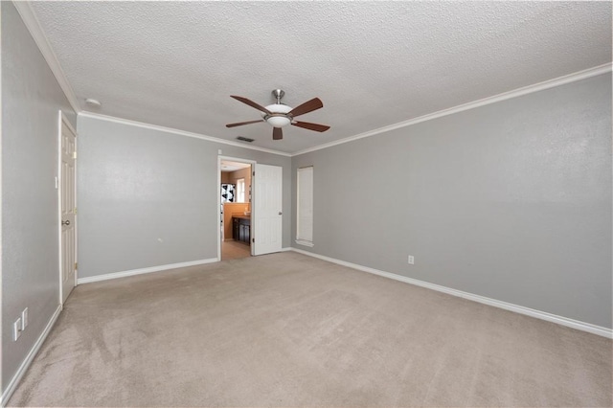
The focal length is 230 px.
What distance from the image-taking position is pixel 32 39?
1.76 m

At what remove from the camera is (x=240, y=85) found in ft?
8.35

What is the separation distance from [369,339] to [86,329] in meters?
2.64

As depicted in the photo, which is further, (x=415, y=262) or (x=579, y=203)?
(x=415, y=262)

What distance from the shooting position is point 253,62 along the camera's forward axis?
2.14 metres

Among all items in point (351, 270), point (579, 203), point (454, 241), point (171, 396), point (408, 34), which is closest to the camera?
point (171, 396)

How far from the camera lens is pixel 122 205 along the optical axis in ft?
12.4

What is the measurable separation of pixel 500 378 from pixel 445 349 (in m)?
0.38

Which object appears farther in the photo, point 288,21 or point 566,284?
point 566,284

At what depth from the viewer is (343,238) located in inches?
184

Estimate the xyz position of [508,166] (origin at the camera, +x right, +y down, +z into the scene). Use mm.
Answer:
(2374, -445, 2727)

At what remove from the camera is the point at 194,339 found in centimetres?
206

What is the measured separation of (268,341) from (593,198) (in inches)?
133

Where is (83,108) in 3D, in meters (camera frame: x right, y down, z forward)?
(-3.15, -1.35, 3.28)

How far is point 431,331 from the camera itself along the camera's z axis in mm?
2238

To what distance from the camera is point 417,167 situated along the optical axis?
355cm

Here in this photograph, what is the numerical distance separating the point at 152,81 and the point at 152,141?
182 cm

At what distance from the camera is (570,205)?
93.4 inches

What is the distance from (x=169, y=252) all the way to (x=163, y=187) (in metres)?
1.18

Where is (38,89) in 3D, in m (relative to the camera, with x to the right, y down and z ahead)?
(-2.25, -0.96, 1.94)

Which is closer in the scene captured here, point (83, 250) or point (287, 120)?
point (287, 120)

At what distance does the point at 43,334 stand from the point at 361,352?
2.71m

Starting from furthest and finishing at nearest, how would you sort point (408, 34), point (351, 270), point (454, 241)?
point (351, 270)
point (454, 241)
point (408, 34)
